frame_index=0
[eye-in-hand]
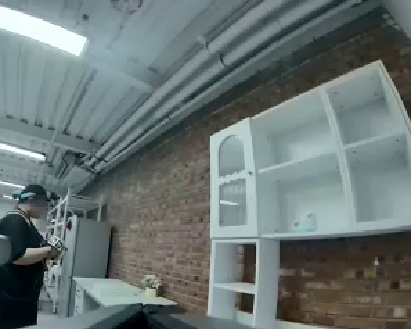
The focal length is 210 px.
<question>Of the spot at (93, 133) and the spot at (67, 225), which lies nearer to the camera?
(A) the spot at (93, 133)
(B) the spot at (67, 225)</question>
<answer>B</answer>
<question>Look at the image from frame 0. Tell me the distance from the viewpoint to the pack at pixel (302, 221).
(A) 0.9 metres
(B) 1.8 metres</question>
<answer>A</answer>
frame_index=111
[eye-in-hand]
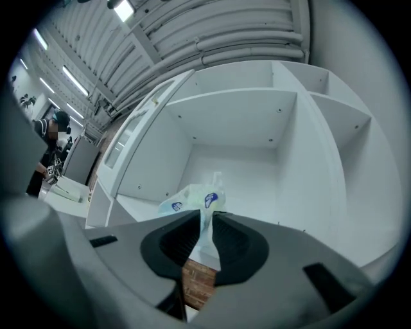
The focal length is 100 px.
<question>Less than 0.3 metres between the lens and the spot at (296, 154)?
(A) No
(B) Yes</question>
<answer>B</answer>
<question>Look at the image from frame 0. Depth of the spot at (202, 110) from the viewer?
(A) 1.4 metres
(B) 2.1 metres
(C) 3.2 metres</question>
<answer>B</answer>
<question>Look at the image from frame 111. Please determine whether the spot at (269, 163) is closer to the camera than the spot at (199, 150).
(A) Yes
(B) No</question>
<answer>A</answer>
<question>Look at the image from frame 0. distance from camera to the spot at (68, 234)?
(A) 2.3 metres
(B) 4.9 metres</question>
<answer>A</answer>
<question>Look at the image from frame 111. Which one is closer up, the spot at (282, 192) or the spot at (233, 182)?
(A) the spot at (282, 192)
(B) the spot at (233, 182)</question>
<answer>A</answer>
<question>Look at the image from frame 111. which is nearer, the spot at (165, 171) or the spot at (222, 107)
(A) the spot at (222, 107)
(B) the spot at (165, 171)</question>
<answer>A</answer>
